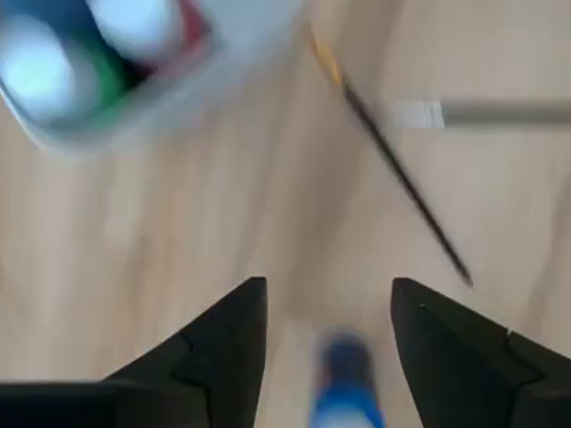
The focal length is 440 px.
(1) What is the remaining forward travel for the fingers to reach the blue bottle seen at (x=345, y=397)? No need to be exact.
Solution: 6 centimeters.
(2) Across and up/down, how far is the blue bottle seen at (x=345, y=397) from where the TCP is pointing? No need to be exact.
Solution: Right: 1 centimeter, down: 8 centimeters.
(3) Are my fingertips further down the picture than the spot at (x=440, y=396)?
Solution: No.
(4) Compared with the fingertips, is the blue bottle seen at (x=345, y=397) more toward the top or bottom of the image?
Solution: The blue bottle seen at (x=345, y=397) is closer to the bottom edge than the fingertips.
